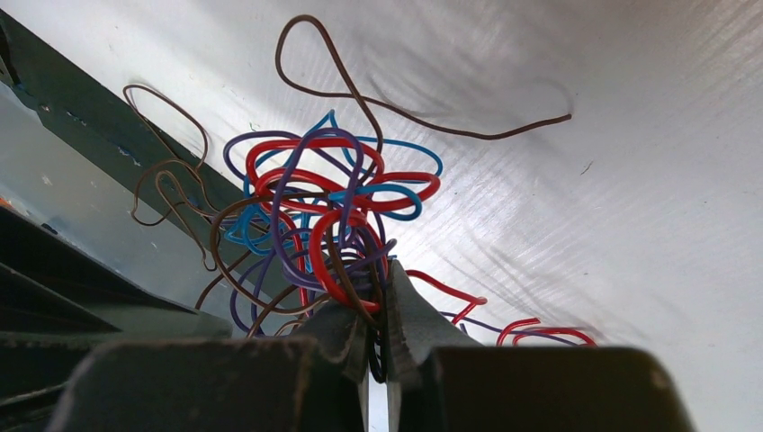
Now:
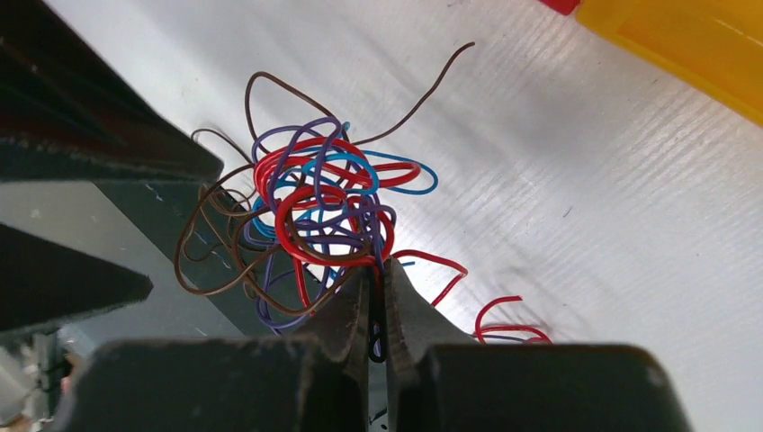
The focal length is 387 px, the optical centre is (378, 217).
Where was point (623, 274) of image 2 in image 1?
[662, 241]
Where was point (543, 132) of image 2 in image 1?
[544, 59]
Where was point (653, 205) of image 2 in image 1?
[712, 154]
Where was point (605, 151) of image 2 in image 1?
[639, 81]
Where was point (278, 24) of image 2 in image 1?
out of view
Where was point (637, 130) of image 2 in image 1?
[694, 43]
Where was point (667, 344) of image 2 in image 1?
[717, 317]
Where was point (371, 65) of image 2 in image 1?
out of view
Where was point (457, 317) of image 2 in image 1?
[459, 280]
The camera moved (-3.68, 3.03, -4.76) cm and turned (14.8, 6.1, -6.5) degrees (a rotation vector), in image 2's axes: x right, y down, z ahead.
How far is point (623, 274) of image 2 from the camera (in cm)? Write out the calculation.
Same point in image 1: (662, 241)
Lens distortion: small
Without the rotation = (662, 241) rotated by (-14.8, -6.1, 6.5) degrees = (607, 370)
Disparity in y = 370 − 274 = 96 px
Pixels from centre = 370 − 217 = 153 px
Depth = (focal length × move down − pixels from centre × move ahead) ÷ disparity = (387 × 3.03 − 153 × (-4.76)) ÷ 96 = (1172.61 − (-728.28)) ÷ 96 = 1900.89 ÷ 96 = 19.8 cm
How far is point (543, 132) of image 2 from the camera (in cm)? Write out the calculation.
Same point in image 1: (544, 59)
Lens distortion: small
Without the rotation = (544, 59) rotated by (-14.8, -6.1, 6.5) degrees = (498, 186)
Disparity in y = 186 − 132 = 54 px
Pixels from centre = 186 − 217 = -31 px
Depth = (focal length × move down − pixels from centre × move ahead) ÷ disparity = (387 × 3.03 − (-31) × (-4.76)) ÷ 54 = (1172.61 − 147.56) ÷ 54 = 1025.05 ÷ 54 = 19.0 cm
